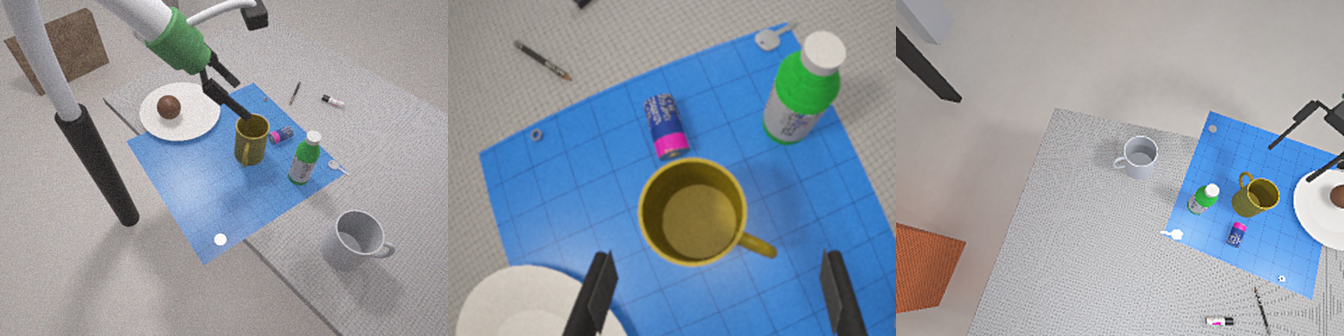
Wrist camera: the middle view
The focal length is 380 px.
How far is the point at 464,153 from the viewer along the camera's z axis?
43.3 cm

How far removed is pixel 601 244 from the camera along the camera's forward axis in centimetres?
38.8

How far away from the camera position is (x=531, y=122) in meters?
0.428

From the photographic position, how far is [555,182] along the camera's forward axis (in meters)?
0.409

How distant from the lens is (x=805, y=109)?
28.4cm

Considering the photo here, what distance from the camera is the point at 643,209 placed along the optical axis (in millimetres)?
284

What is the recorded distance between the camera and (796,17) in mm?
419

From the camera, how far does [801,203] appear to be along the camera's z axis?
0.372 meters
